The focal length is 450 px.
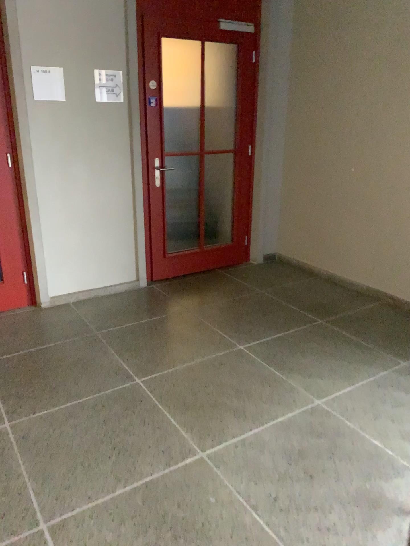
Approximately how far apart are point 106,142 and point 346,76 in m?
1.96

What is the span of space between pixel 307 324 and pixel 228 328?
0.58 m

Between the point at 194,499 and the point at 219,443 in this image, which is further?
the point at 219,443

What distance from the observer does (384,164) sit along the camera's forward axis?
11.2 feet

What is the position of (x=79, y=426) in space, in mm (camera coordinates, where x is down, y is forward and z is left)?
(768, 2158, 601)

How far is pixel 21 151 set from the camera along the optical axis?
3121mm

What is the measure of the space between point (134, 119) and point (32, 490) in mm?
2656

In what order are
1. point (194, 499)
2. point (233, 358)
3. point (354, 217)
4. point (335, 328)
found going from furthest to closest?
1. point (354, 217)
2. point (335, 328)
3. point (233, 358)
4. point (194, 499)

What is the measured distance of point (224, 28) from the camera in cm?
371

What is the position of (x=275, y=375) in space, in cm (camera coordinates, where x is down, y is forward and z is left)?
(63, 260, -41)

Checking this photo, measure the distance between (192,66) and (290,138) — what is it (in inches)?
46.5

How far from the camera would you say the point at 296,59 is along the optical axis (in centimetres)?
398

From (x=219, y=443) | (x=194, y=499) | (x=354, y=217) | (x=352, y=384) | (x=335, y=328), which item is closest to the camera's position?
(x=194, y=499)

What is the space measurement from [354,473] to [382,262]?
2.08m

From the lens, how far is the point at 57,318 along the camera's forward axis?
3303mm

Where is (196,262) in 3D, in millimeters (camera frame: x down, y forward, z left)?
(-44, 4223, 72)

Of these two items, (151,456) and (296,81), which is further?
(296,81)

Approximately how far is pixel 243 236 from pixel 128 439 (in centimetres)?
270

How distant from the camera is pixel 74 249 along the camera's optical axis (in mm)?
3508

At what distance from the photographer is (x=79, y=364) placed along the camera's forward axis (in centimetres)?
268

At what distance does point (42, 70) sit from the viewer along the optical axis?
3.03m

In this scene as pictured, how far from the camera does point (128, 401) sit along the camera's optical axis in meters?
2.35

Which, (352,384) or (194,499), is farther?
(352,384)
